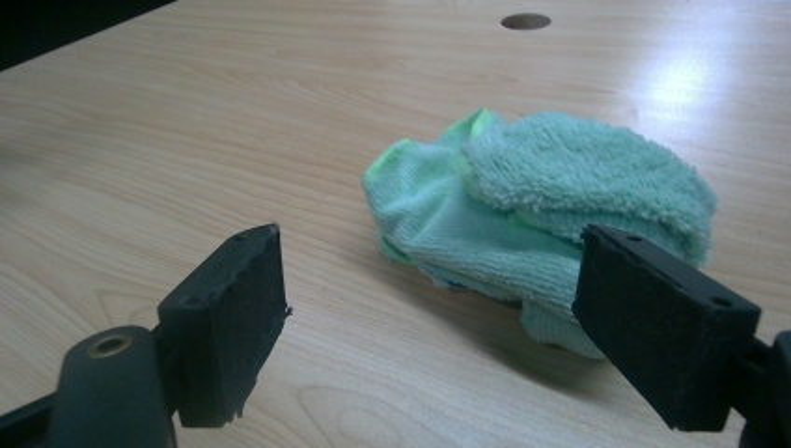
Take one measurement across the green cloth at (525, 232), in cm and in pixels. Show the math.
Real size ≈ 8.3 cm
Edges: (490, 296), (588, 120)
Size in the image = √((588 - 490)² + (296 - 120)²) = 201 px
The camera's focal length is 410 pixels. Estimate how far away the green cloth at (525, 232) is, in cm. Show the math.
Depth = focal length · real size / size in the image = 410 · 8.3 / 201 = 16.9 cm
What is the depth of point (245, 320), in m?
0.074
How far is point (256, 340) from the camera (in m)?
0.078
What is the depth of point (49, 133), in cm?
35.0
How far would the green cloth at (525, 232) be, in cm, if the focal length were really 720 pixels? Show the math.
Depth = focal length · real size / size in the image = 720 · 8.3 / 201 = 29.7 cm
